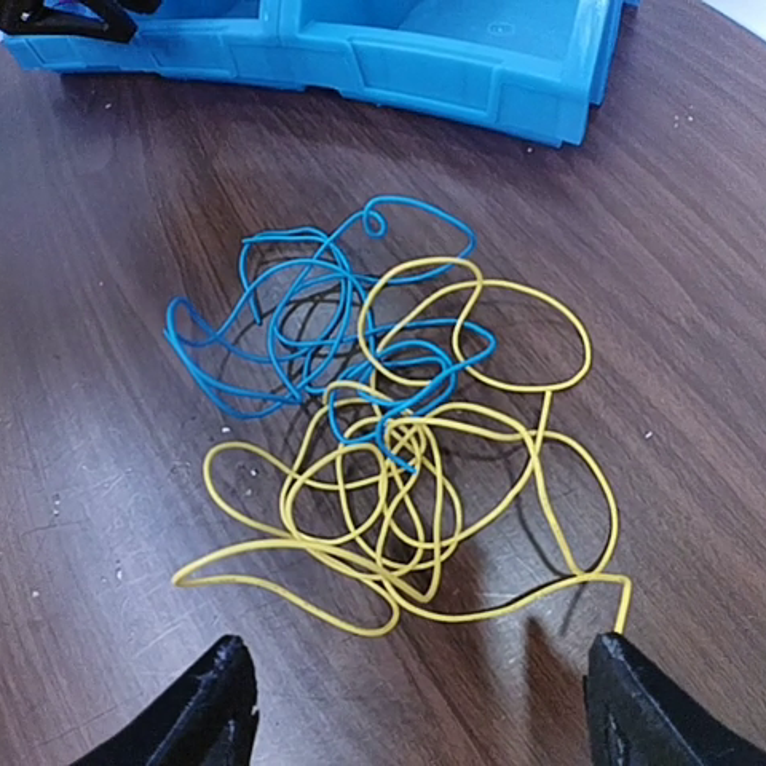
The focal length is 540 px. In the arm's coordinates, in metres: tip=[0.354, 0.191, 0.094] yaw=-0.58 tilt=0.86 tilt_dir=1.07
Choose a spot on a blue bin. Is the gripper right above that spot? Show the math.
Blue bin: pixel (519, 67)
Going straight down, the gripper lands at: (441, 647)
Error right in the image ≈ 0.042 m
Error up in the image ≈ 0.208 m
Image right, in the arm's axes = (cos(yaw), sin(yaw)) = (cos(-0.58), sin(-0.58)) = (0.836, -0.548)
Image up, in the arm's axes = (-sin(yaw), cos(yaw)) = (0.548, 0.836)
Move = error right · image right + error up · image up = 0.042 · (0.836, -0.548) + 0.208 · (0.548, 0.836) = (0.149, 0.151) m
Goal = tip + move = (0.354, 0.191) + (0.149, 0.151) = (0.503, 0.342) m
Distance to move = √(0.149² + 0.151²) = 0.212 m
Lined up (within 0.02 m)? 0.212 ≥ 0.02, so no
